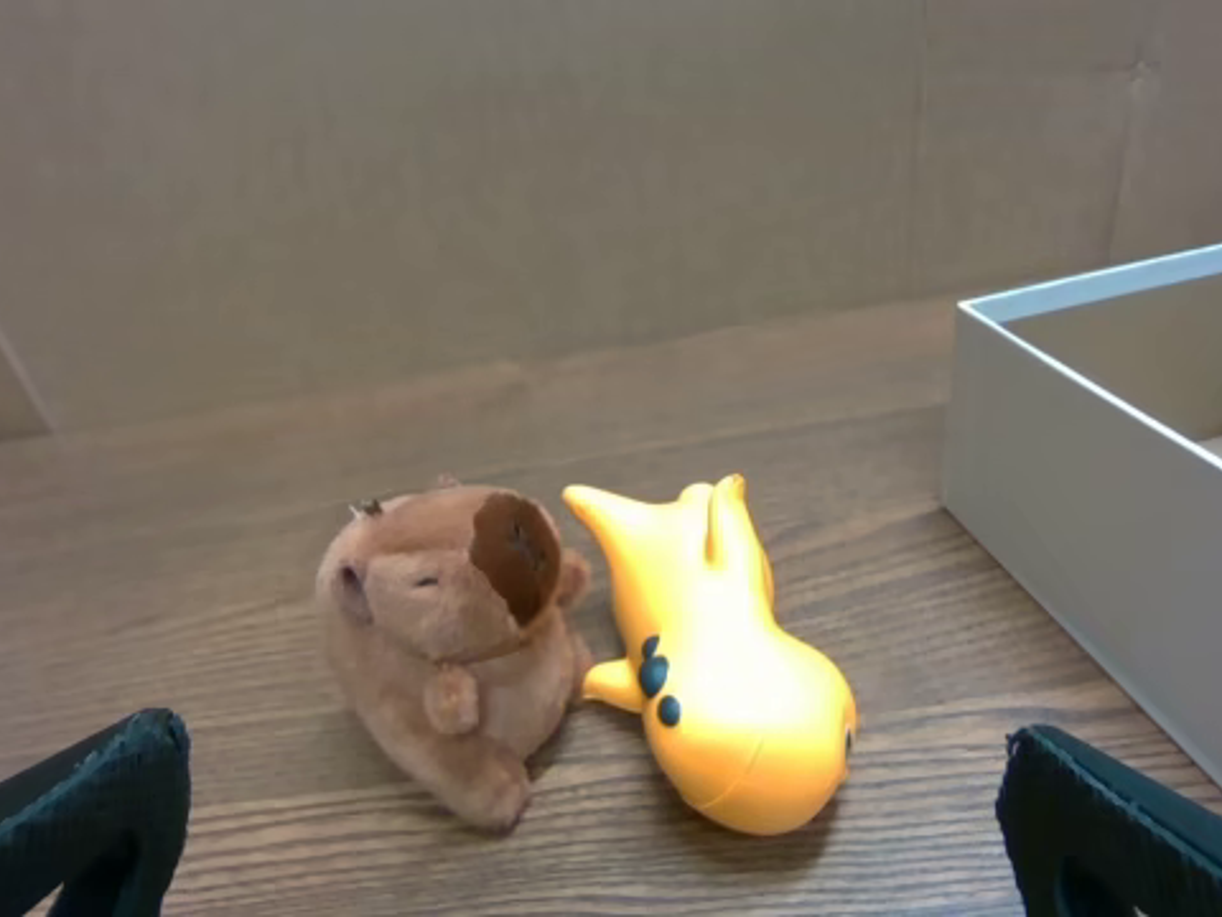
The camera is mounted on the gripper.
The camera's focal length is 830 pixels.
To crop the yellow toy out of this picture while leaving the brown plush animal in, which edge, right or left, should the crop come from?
right
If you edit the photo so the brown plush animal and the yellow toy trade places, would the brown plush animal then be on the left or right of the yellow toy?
right
